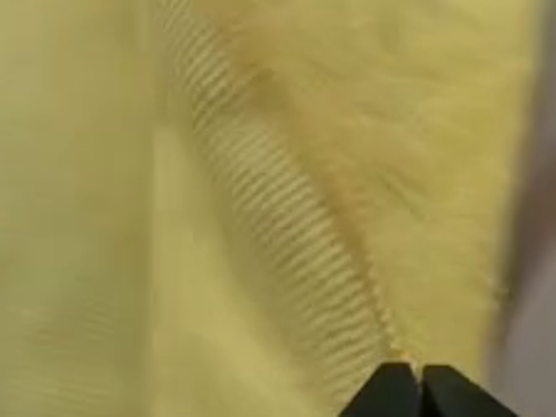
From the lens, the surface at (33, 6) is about 192mm away.
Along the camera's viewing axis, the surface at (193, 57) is 198mm out.
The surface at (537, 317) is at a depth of 213mm.
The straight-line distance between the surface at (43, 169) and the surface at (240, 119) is 46mm.
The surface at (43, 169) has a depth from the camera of 184mm.
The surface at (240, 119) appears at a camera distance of 195mm.
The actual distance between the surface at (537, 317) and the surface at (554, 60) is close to 77mm.
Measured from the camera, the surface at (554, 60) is 233mm away.
